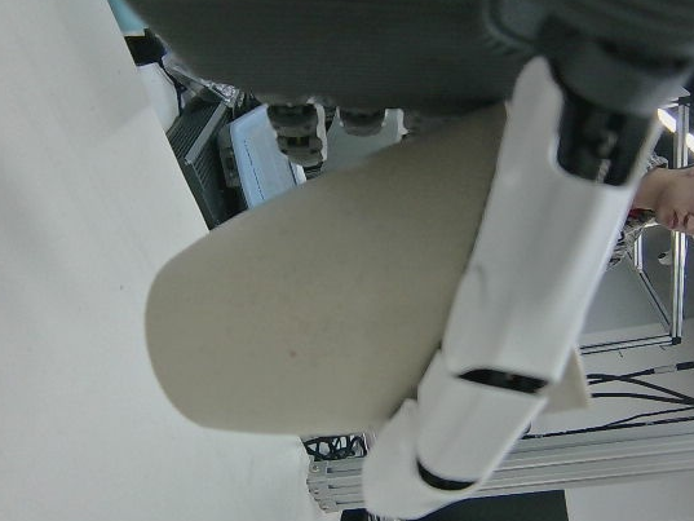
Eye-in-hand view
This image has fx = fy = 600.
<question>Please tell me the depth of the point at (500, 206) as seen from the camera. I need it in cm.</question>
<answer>About 8.4 cm.</answer>
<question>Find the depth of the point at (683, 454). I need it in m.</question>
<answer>About 0.653 m.</answer>
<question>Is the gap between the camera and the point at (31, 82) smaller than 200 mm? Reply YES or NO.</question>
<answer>NO.</answer>
